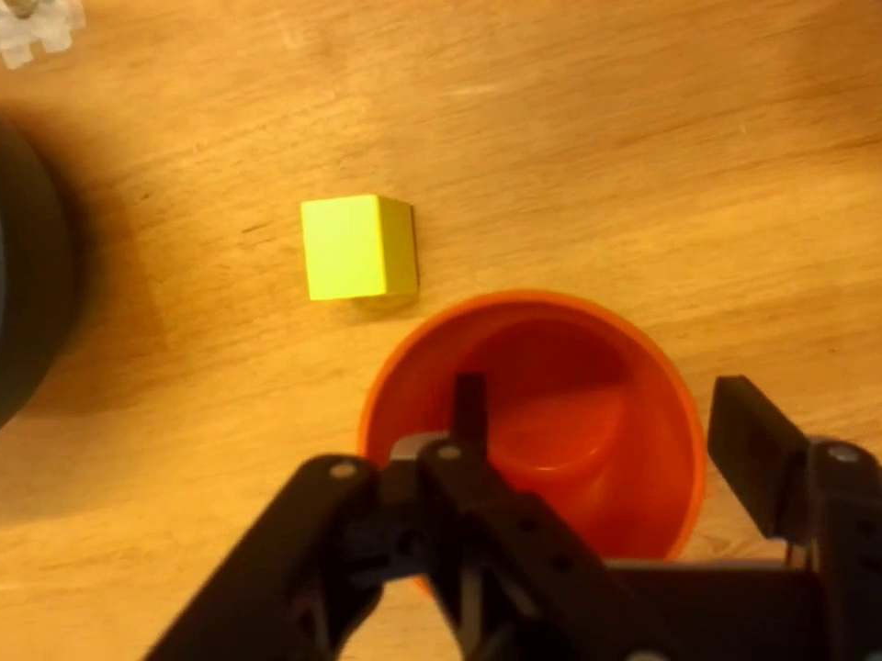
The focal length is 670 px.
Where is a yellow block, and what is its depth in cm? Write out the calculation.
Location: (345, 247)
Edge pixels: (304, 255), (414, 246)
Apparent size = √((414 − 304)² + (255 − 246)²) = 110 px
Actual size ≈ 4.0 cm
Depth = focal length × actual size / apparent size = 670 × 4.0 / 110 = 24.4 cm
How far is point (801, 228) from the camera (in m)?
0.24
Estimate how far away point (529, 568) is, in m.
0.09
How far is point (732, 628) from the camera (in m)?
0.08
